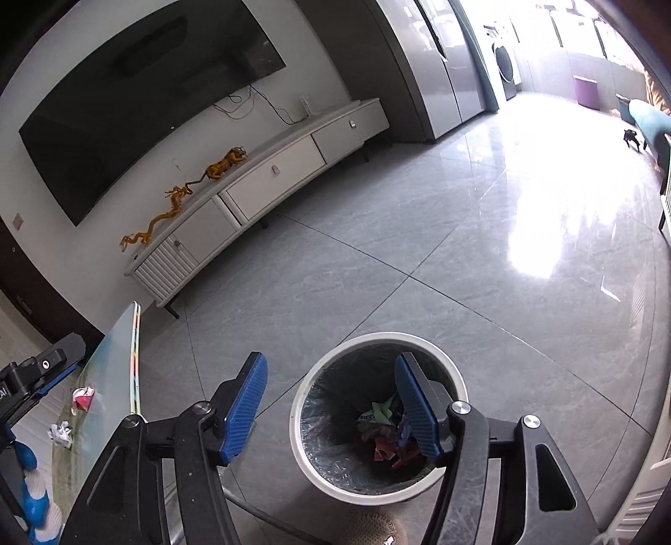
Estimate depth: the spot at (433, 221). About 91.6 cm from the camera.
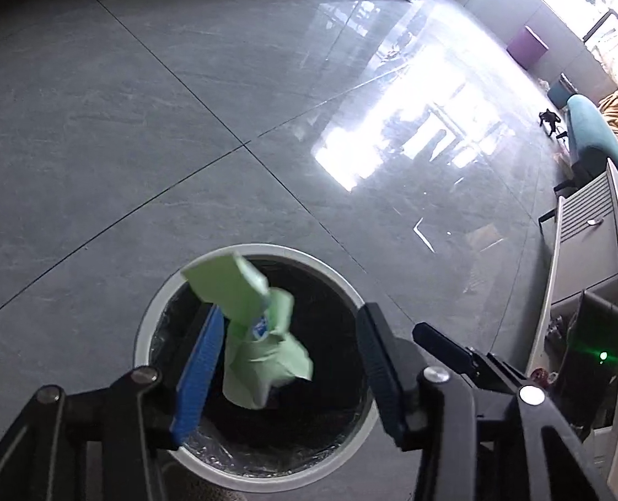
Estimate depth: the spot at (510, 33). About 249.3 cm from the camera.
